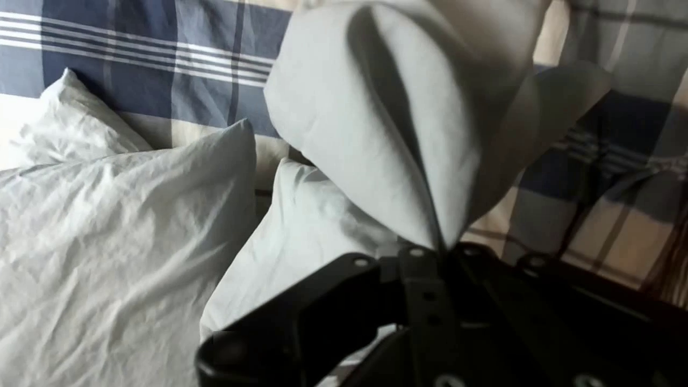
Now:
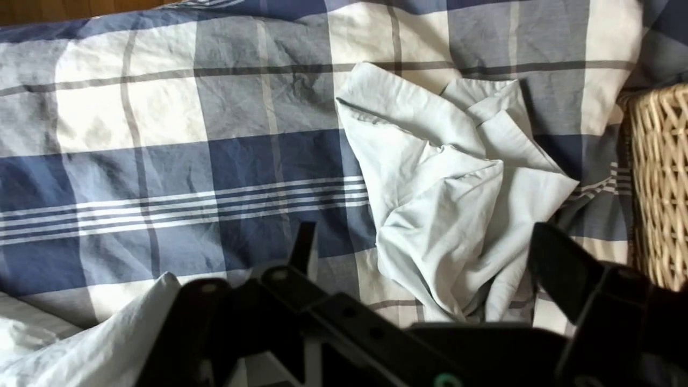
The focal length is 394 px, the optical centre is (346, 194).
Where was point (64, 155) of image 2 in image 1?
out of view
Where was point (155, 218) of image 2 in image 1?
[241, 75]
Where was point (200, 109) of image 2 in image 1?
out of view
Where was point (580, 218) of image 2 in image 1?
[637, 189]
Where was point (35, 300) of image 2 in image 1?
[127, 117]
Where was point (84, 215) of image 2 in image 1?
[181, 54]
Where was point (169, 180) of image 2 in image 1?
[261, 43]
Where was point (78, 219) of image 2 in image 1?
[176, 56]
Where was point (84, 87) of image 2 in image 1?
out of view
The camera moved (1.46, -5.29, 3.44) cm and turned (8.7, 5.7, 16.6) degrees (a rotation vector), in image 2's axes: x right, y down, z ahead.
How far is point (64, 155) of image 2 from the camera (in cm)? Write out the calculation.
In image 1: out of view, so can't triangulate
Depth ≈ 44.7 cm
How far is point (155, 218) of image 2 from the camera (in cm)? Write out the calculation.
In image 1: (241, 75)
Lens distortion: small
With the camera's turn undone = (241, 75) rotated by (-8.7, -5.7, -16.6) degrees = (180, 174)
Shift in y = 174 - 218 = -44 px
Pixels from centre = 174 - 194 = -20 px
Depth = (focal length * move down - pixels from centre * move ahead) / shift = (394 * (-5.29) - (-20) * 3.44) / (-44) = (-2084.26 - (-68.8)) / (-44) = -2015.46 / (-44) = 45.8 cm
